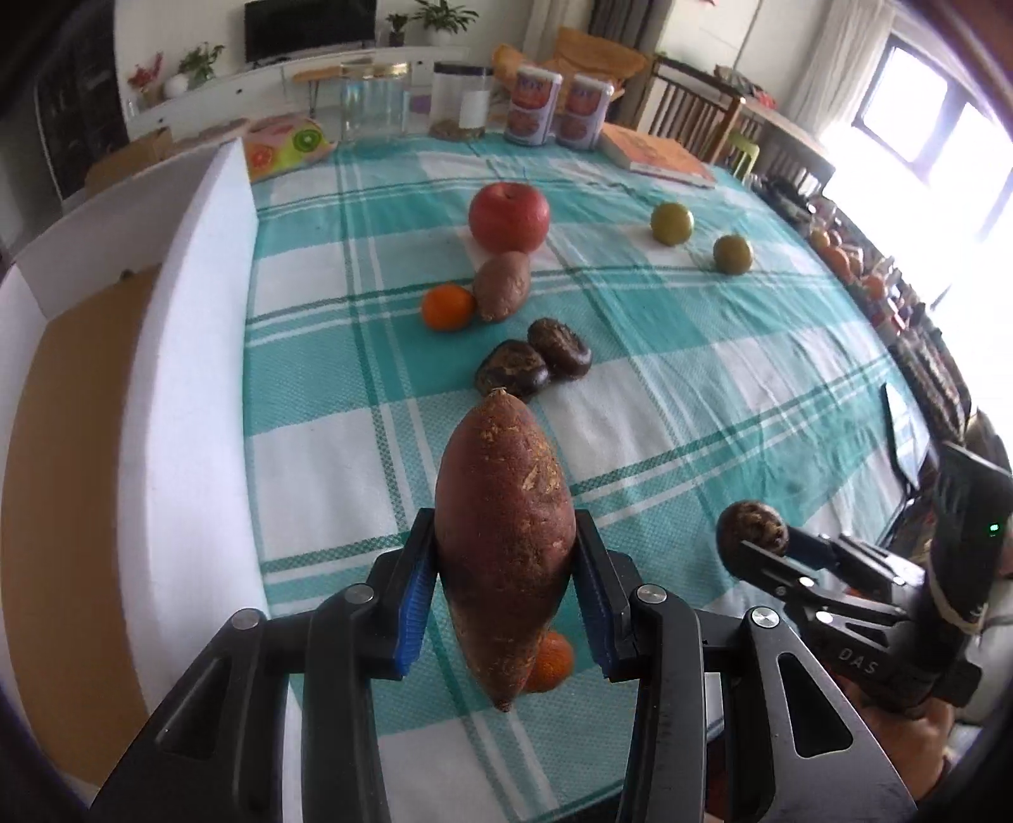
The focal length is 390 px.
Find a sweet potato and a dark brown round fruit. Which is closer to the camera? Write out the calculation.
Sweet potato: pixel (504, 507), depth ~ 9.3 cm
Dark brown round fruit: pixel (568, 355), depth ~ 23.8 cm
Depths: 9.3 < 23.8
Closer to the camera: sweet potato
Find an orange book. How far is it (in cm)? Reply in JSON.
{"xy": [641, 152], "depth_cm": 48.5}
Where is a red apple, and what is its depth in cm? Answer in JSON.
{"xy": [508, 215], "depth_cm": 26.9}
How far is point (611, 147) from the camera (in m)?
0.485
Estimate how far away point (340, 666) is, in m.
0.053
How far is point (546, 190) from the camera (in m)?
0.394
